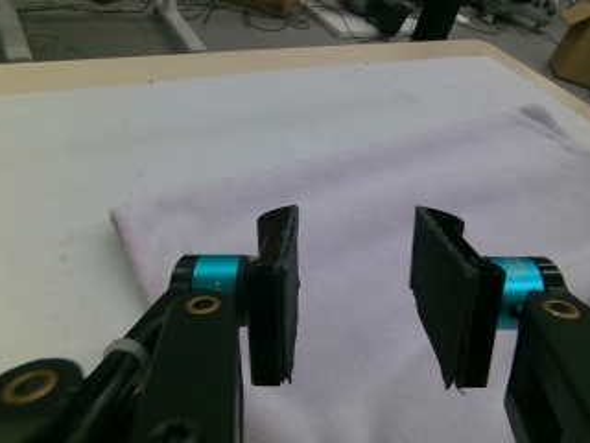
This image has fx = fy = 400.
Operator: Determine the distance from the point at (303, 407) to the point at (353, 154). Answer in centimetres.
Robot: 17.0 cm
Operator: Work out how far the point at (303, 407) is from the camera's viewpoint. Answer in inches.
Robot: 6.0 in
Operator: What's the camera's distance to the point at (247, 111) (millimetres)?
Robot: 282 mm
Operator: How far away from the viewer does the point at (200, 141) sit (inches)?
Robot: 9.8 in
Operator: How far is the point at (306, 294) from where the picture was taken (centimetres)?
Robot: 18.7 cm
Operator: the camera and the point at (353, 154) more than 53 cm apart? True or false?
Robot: false
